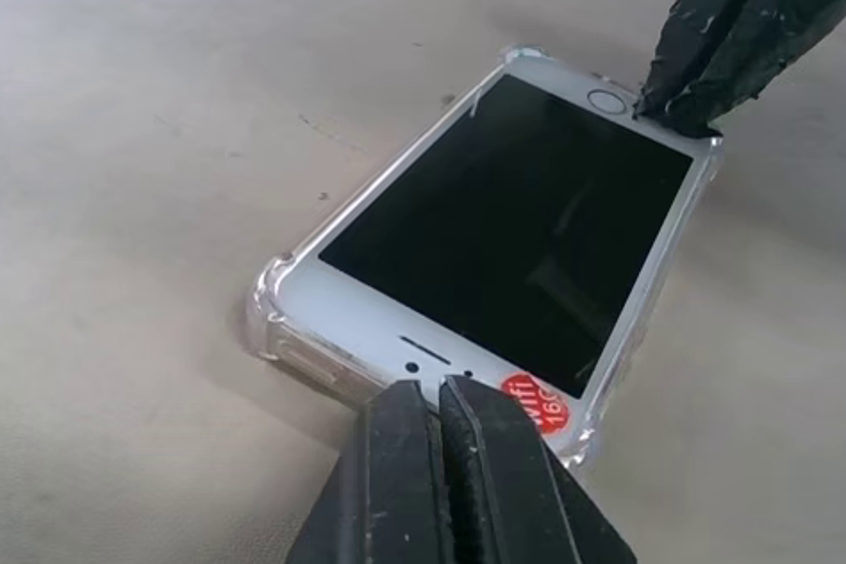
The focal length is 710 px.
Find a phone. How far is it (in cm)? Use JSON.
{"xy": [500, 256], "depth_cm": 13.4}
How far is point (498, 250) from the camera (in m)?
0.14
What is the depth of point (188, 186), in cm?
13.5
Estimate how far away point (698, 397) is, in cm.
12.6
